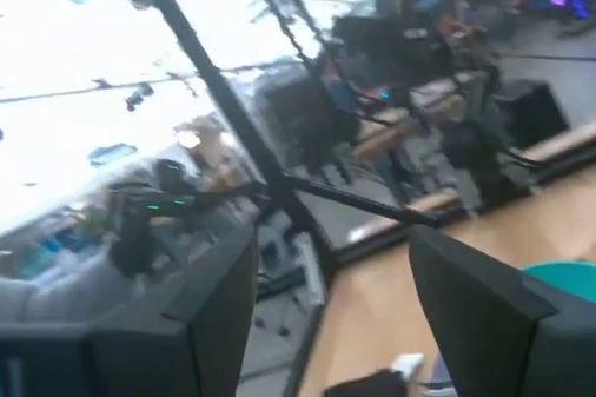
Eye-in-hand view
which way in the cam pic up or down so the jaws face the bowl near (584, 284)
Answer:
down
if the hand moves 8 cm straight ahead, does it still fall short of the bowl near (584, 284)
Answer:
yes
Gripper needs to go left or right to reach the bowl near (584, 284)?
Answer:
right
